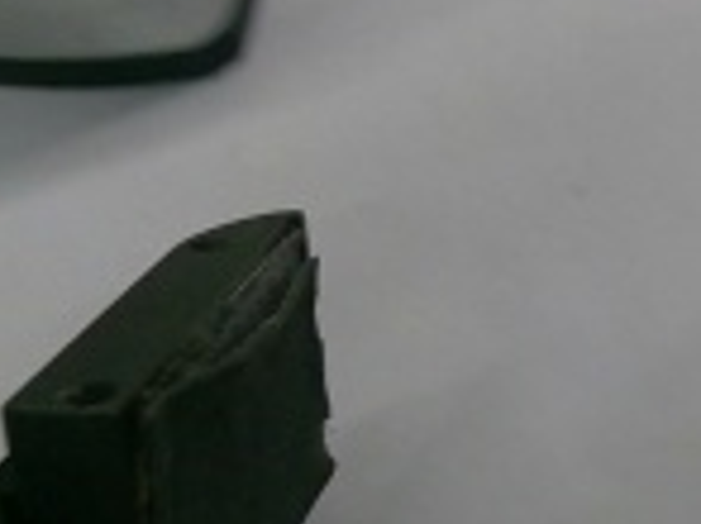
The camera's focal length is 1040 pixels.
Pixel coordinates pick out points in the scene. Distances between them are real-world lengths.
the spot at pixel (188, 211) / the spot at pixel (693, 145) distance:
7 centimetres
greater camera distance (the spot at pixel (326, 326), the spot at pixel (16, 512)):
The spot at pixel (326, 326)
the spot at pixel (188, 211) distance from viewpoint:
14 centimetres
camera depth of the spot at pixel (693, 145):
13 centimetres
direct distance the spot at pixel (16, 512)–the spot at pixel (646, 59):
10 centimetres
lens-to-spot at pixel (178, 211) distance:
14 centimetres
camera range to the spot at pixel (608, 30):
14 centimetres
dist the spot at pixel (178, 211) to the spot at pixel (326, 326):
3 centimetres
